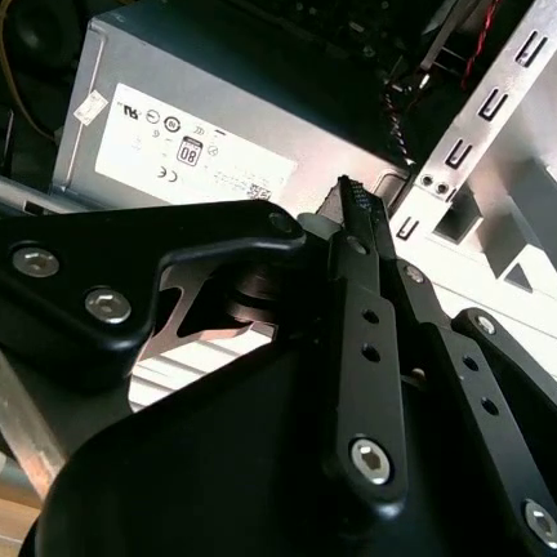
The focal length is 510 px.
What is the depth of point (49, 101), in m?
0.34
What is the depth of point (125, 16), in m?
0.20
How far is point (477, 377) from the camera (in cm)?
9.2
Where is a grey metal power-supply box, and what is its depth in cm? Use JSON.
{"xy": [201, 105], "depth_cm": 20.4}
